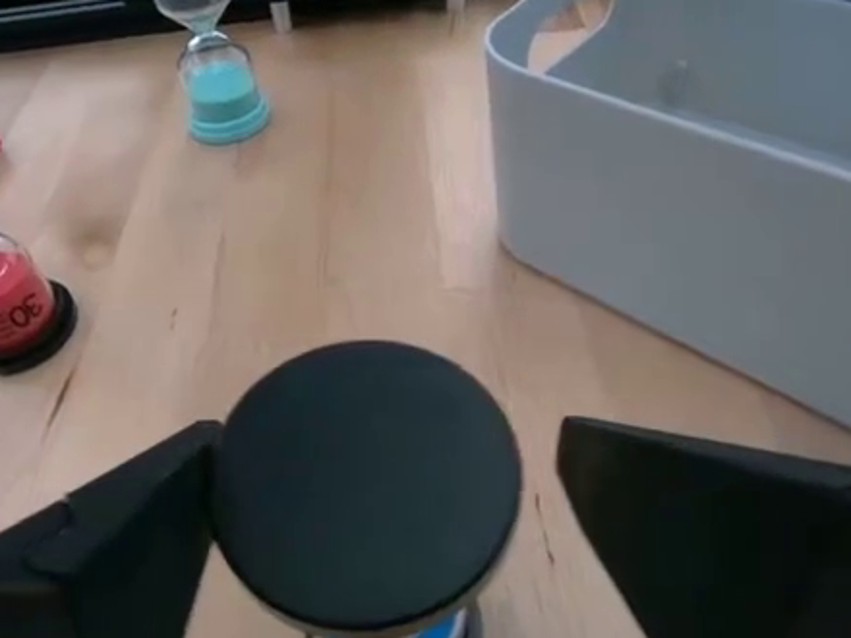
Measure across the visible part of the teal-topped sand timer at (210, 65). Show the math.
Real size ≈ 3.4 cm
Opposite edges: (181, 73), (248, 55)
Size in pixels = √((248 − 181)² + (73 − 55)²) = 69 px
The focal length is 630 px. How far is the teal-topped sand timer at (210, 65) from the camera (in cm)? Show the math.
Depth = focal length × real size ÷ size in pixels = 630 × 3.4 ÷ 69 = 31.0 cm
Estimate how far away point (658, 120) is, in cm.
16.1
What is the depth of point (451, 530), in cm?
8.3
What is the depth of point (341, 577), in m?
0.080
